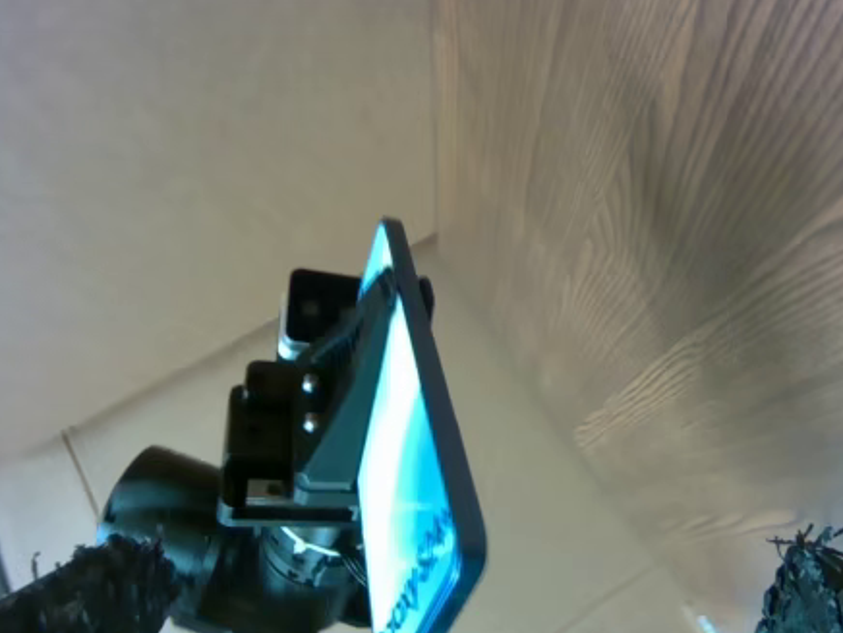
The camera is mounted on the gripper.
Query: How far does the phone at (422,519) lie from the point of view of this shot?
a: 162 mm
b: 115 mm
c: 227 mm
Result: a: 162 mm
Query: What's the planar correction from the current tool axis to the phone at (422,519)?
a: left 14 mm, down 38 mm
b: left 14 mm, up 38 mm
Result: a: left 14 mm, down 38 mm
